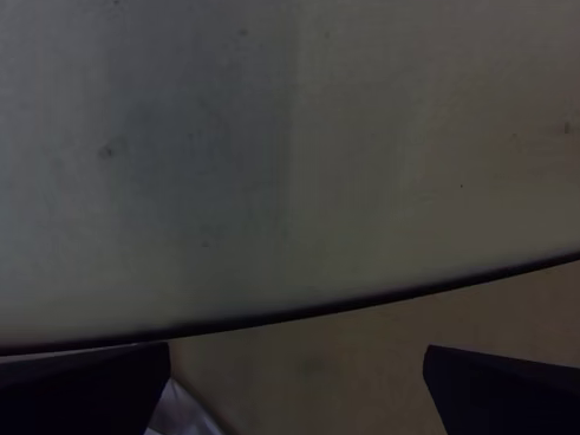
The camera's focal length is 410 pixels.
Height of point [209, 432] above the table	0 cm
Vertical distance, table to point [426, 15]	22 cm
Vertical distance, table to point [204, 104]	19 cm
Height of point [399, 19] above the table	22 cm
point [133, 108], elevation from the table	20 cm
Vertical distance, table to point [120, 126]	20 cm
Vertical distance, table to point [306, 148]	15 cm
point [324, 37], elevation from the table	21 cm
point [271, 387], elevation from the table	0 cm
